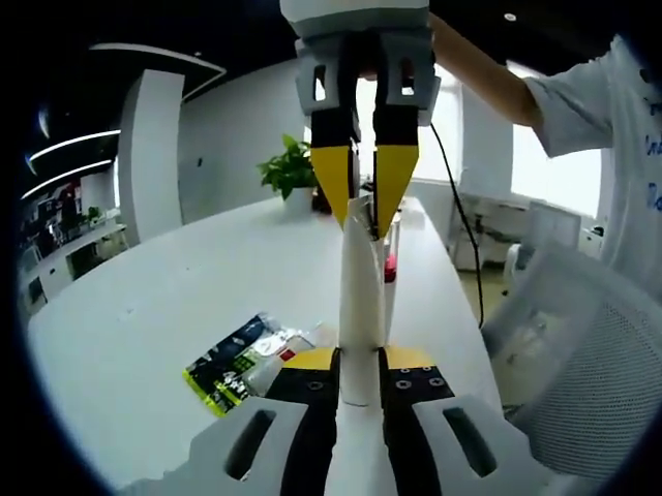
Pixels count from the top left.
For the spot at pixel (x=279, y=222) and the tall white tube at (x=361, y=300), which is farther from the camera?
the spot at pixel (x=279, y=222)
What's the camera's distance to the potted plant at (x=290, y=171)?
89.2 cm
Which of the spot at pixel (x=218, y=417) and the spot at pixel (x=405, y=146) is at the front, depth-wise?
the spot at pixel (x=405, y=146)
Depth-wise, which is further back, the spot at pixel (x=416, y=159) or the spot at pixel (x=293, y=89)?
the spot at pixel (x=293, y=89)
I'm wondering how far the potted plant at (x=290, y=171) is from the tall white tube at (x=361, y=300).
91.8 cm
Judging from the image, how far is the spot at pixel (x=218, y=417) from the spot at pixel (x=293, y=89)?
278.0 cm
